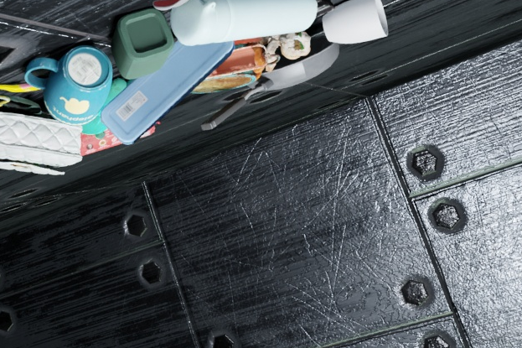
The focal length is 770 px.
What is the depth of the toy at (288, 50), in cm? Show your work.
Endpoints: (264, 55), (310, 46)
Physical span: about 7.5 cm
Apparent span = sqrt((310 - 264)^2 + (55 - 46)^2) = 47 px
Distance from the camera = focal length * physical span / apparent span = 770 * 7.5 / 47 = 122.9 cm
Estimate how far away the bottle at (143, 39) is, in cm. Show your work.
Endpoints: (142, 9), (141, 76)
Physical span: about 8.4 cm
Apparent span = sqrt((142 - 141)^2 + (76 - 9)^2) = 67 px
Distance from the camera = focal length * physical span / apparent span = 770 * 8.4 / 67 = 96.5 cm
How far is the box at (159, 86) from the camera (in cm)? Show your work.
Endpoints: (120, 142), (230, 41)
Physical span: about 20.1 cm
Apparent span = sqrt((230 - 120)^2 + (142 - 41)^2) = 149 px
Distance from the camera = focal length * physical span / apparent span = 770 * 20.1 / 149 = 103.9 cm
